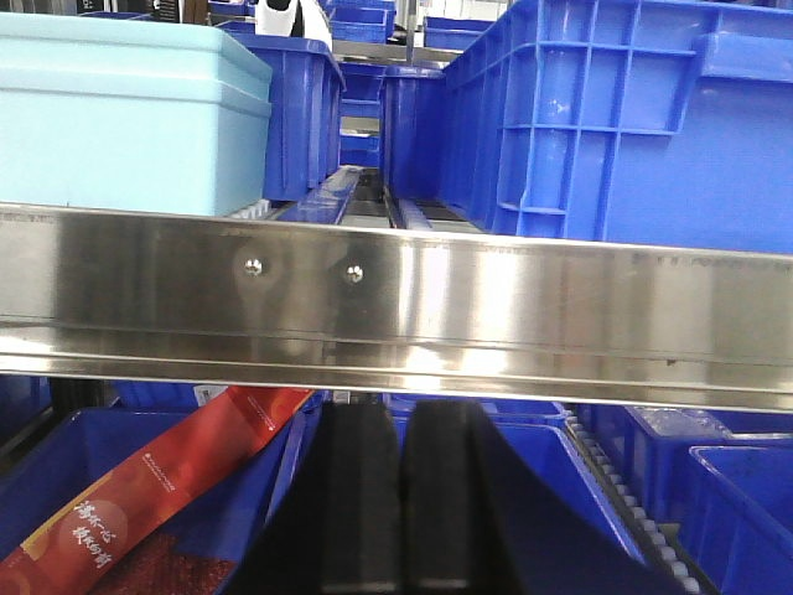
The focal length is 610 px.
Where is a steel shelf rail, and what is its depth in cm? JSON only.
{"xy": [112, 294], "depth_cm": 32.5}
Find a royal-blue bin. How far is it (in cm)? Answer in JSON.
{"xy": [306, 86], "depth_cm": 61.3}
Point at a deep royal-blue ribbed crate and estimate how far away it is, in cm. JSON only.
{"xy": [615, 120], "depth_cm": 36.2}
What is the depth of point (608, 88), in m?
0.360
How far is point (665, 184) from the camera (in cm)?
37.7
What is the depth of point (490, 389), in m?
0.356
